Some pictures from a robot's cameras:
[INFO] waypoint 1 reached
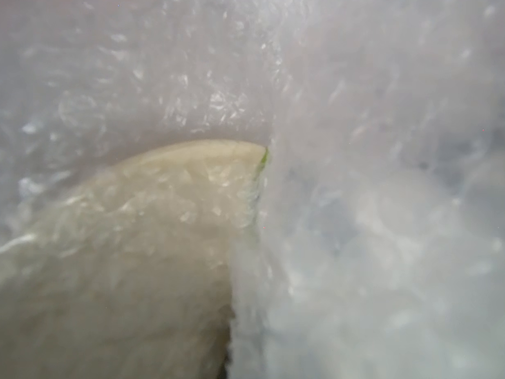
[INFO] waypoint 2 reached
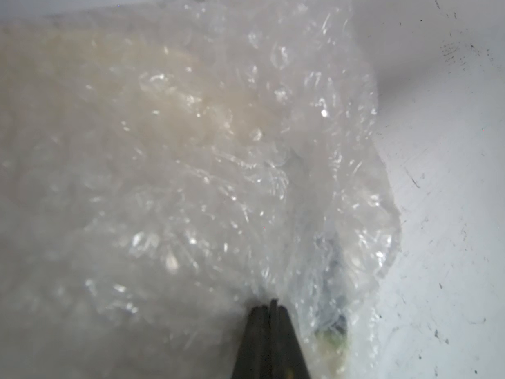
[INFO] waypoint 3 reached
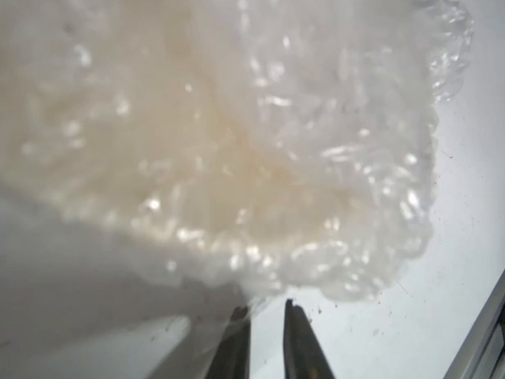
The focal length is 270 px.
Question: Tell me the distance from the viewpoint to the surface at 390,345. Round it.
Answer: 16 centimeters

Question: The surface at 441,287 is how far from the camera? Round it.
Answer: 19 centimeters

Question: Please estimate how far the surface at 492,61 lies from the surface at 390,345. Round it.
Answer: 25 centimeters

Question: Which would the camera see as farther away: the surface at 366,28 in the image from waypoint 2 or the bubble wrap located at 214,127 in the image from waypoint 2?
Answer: The surface at 366,28 in the image from waypoint 2

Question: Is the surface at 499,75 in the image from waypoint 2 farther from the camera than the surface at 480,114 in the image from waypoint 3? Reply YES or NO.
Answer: YES

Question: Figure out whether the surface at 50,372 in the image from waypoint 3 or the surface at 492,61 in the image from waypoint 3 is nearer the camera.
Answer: The surface at 50,372 in the image from waypoint 3

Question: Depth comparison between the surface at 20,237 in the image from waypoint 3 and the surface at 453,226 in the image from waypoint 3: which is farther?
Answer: The surface at 453,226 in the image from waypoint 3

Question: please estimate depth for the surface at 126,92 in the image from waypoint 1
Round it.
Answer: 8 centimeters

